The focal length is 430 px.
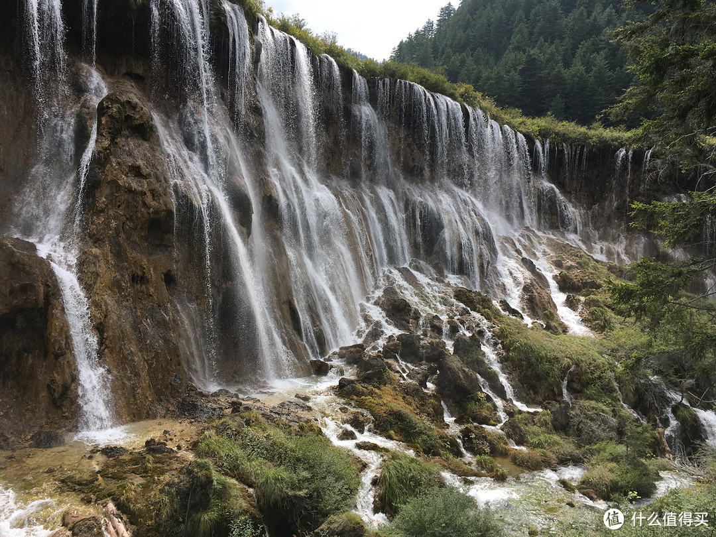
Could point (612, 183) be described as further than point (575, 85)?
No

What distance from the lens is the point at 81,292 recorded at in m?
10.0

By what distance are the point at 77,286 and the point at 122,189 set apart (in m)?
3.01

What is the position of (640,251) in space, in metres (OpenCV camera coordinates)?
(19.72, -1.18, 30.25)

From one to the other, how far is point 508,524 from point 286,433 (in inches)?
179

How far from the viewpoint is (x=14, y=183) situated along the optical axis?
11.8 m

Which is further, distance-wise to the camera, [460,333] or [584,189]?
[584,189]

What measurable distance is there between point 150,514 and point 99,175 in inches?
356

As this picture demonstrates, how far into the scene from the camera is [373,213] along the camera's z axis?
23.4 metres

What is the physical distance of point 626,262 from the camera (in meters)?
29.1

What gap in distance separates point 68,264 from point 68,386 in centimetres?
315

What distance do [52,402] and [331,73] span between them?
20254mm

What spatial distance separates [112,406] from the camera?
30.5 feet

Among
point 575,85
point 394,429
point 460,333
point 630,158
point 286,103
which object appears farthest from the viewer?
point 575,85

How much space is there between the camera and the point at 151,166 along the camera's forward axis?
1280 centimetres

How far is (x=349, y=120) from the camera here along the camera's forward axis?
2469cm

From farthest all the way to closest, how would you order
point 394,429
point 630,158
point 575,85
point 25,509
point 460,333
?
point 575,85 > point 630,158 > point 460,333 > point 394,429 > point 25,509

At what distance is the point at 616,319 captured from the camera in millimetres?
20641

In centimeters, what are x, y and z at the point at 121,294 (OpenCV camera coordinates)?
(-586, 63, 1072)

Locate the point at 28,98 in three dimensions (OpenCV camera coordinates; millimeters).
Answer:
(-9795, -5060, 12875)

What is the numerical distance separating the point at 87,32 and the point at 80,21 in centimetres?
34

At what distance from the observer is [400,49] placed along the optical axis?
65000 mm

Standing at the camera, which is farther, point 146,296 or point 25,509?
point 146,296
